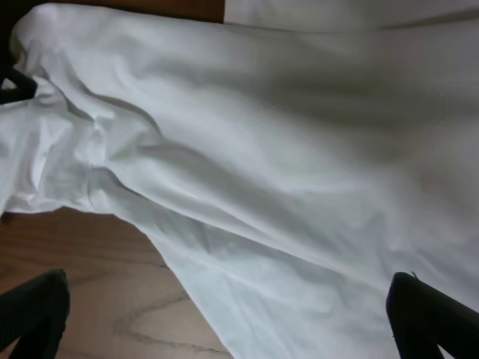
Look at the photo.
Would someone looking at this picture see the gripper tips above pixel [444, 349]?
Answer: Yes
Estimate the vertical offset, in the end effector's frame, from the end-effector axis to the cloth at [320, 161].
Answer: Down 2.7 centimetres
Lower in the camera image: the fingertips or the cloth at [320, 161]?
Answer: The fingertips
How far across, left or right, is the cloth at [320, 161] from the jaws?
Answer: Right 7.5 centimetres
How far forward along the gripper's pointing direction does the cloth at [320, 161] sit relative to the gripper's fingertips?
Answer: 17.7 centimetres
